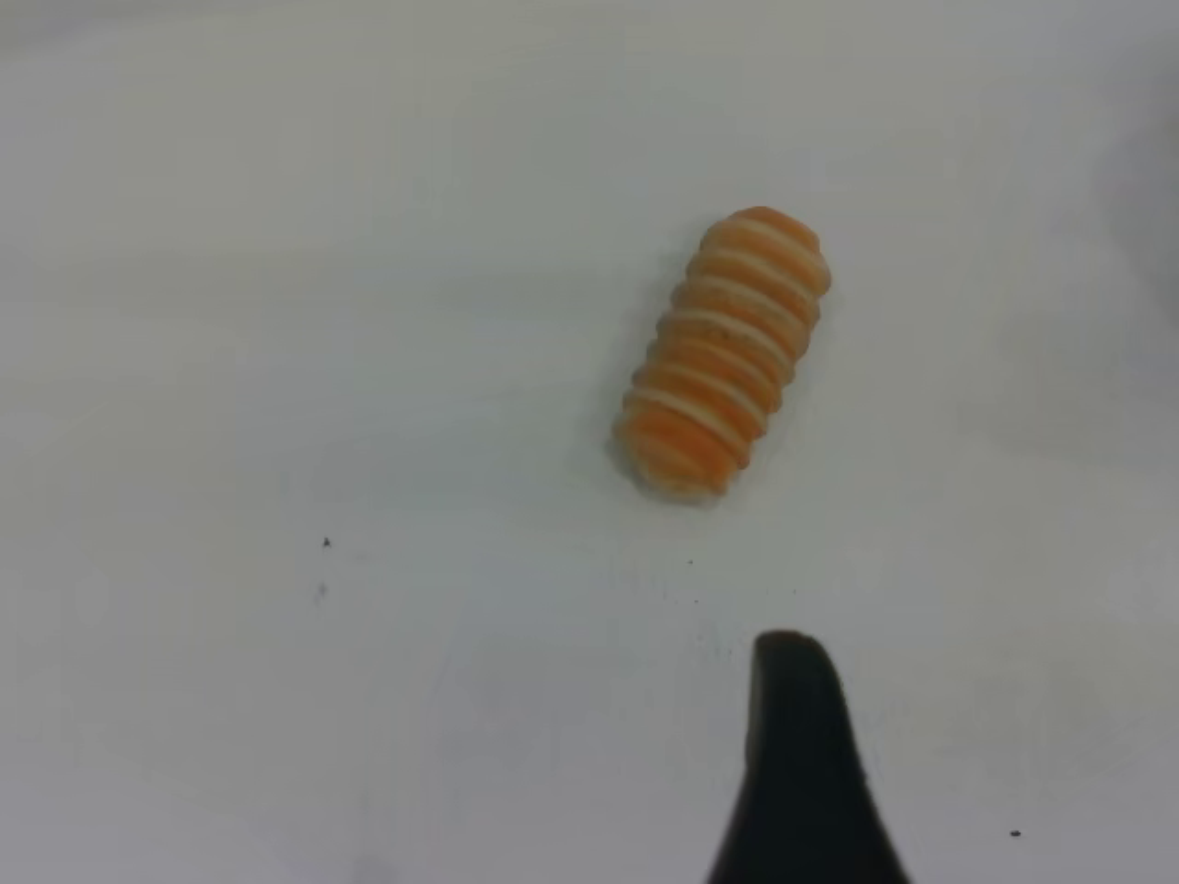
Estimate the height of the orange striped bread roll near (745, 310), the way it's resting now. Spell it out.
Four centimetres.

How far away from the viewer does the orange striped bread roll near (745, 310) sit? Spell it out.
Forty-nine centimetres.

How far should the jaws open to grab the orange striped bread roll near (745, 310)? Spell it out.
Six centimetres.

